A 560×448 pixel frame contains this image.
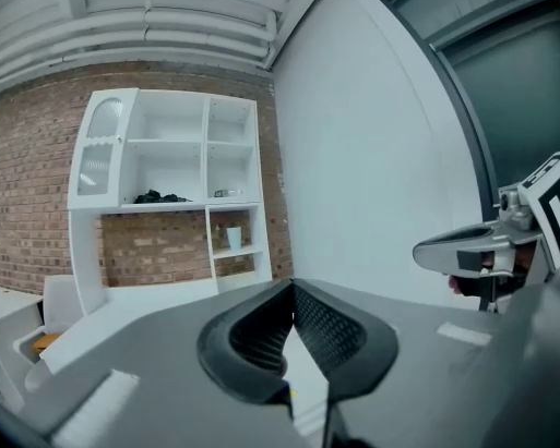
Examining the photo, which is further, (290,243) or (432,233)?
(290,243)

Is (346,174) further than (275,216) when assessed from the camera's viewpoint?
No

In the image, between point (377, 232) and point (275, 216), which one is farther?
point (275, 216)

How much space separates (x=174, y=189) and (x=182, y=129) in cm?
41.9

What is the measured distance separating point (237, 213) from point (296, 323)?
1.10 m

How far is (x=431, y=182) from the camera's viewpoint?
1.347ft

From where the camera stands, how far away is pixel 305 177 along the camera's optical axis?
3.463ft

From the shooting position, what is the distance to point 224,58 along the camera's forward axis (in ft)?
3.41

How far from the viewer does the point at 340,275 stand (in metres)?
0.87

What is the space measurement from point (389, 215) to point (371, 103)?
506 mm

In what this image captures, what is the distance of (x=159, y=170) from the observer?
2.855ft

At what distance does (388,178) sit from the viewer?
1.829 feet

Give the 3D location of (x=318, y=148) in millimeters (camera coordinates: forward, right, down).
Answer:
(901, 225, -450)

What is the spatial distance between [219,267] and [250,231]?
1.063ft

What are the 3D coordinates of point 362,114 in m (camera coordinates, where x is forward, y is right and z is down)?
(0.595, 0.375, -0.495)

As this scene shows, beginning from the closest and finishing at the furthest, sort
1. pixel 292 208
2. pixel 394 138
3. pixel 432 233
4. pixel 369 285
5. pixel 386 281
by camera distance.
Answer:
pixel 432 233, pixel 394 138, pixel 386 281, pixel 369 285, pixel 292 208

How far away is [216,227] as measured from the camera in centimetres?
109.0

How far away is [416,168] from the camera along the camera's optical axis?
1.476 ft

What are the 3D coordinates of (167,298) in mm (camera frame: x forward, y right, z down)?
(786, -605, 410)

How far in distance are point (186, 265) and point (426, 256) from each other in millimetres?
1177

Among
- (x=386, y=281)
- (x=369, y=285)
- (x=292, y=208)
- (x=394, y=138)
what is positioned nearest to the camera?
(x=394, y=138)

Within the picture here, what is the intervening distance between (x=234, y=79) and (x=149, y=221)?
1.38m

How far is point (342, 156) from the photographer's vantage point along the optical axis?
754mm
